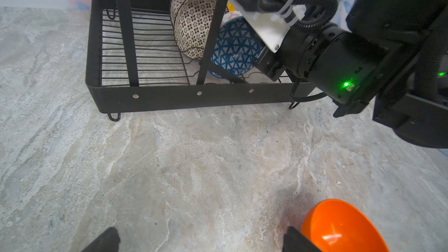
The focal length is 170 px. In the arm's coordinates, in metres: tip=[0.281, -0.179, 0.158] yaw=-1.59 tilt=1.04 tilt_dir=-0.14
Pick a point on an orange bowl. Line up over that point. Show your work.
Orange bowl: pixel (337, 227)
Going straight down, the gripper lands at: (176, 245)
Error right in the picture: about 0.225 m
Error up in the picture: about 0.019 m
Picture right, in the arm's axes = (cos(yaw), sin(yaw)) = (cos(-1.59), sin(-1.59)) = (-0.019, -1.000)
Picture up, in the arm's axes = (-sin(yaw), cos(yaw)) = (1.000, -0.019)
Move = error right * picture right + error up * picture up = 0.225 * (-0.019, -1.000) + 0.019 * (1.000, -0.019) = (0.015, -0.225) m
New position = tip + move = (0.281, -0.179) + (0.015, -0.225) = (0.296, -0.404) m
Length of the move = sqrt(0.015^2 + (-0.225)^2) = 0.225 m
Lined up before the move (within 0.02 m)? 0.225 >= 0.02, so no
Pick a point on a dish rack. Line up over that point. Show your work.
Dish rack: pixel (137, 88)
Going straight down, the gripper lands at: (176, 245)
Error right in the picture: about -0.072 m
Error up in the picture: about 0.172 m
Picture right, in the arm's axes = (cos(yaw), sin(yaw)) = (cos(-1.59), sin(-1.59)) = (-0.019, -1.000)
Picture up, in the arm's axes = (-sin(yaw), cos(yaw)) = (1.000, -0.019)
Move = error right * picture right + error up * picture up = -0.072 * (-0.019, -1.000) + 0.172 * (1.000, -0.019) = (0.173, 0.069) m
New position = tip + move = (0.281, -0.179) + (0.173, 0.069) = (0.454, -0.110) m
Length of the move = sqrt(0.173^2 + 0.069^2) = 0.186 m
Lined up before the move (within 0.02 m)? 0.186 >= 0.02, so no
